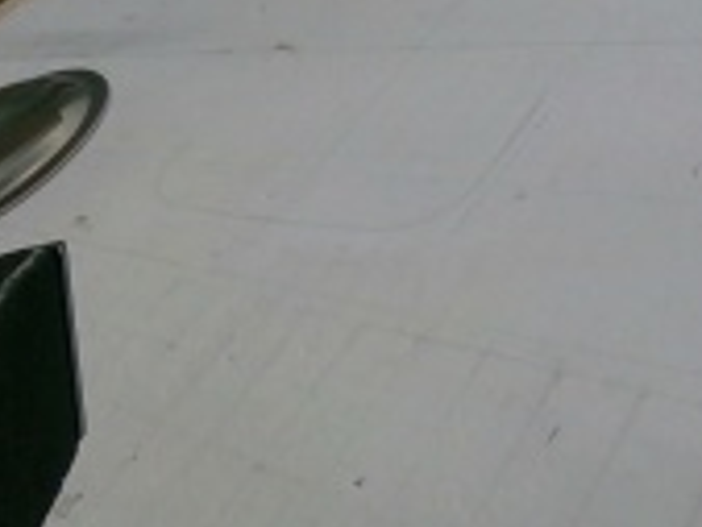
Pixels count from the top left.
(1) For this image, determine the depth of the point at (425, 516). I need it in cm. Just the number.
Solution: 19.2
(2) In this picture, how far from the camera is the point at (222, 14)? I need it in cm. Just the number.
Solution: 45.5
(3) please estimate depth for the point at (475, 143)
I need it in cm. Just the number.
Solution: 28.5
